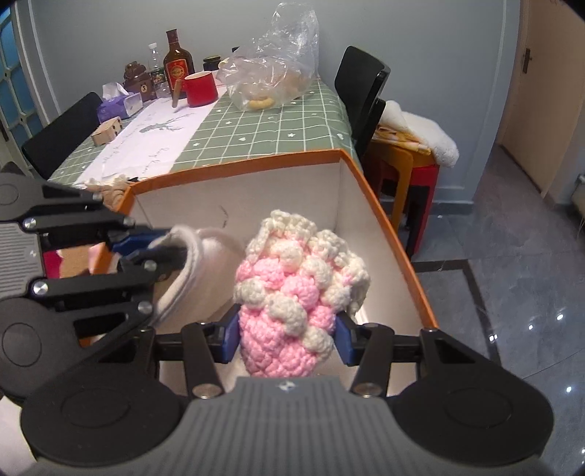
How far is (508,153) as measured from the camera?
182.3 centimetres

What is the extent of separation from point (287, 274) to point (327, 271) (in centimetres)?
1.8

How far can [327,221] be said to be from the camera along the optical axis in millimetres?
308

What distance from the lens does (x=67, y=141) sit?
64.3 centimetres

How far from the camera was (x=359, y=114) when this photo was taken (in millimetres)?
495

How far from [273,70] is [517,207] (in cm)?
180.7

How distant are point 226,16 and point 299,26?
0.27 metres

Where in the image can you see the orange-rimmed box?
(388, 219)

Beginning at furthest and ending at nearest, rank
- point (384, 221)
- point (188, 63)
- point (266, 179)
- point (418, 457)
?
1. point (188, 63)
2. point (266, 179)
3. point (384, 221)
4. point (418, 457)

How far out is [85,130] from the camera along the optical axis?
71.2 centimetres

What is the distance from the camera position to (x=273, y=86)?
0.55 m

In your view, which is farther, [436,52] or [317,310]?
[436,52]

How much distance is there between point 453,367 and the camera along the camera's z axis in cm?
6.0

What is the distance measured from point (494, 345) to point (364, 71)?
3.701ft

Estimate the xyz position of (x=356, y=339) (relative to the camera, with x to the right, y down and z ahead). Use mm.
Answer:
(26, 35, 96)

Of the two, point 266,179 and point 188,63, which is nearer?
point 266,179

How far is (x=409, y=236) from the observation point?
1.06m

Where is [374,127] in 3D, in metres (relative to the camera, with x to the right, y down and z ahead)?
(0.185, -0.256, 0.532)

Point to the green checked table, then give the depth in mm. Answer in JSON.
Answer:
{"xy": [274, 136], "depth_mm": 506}
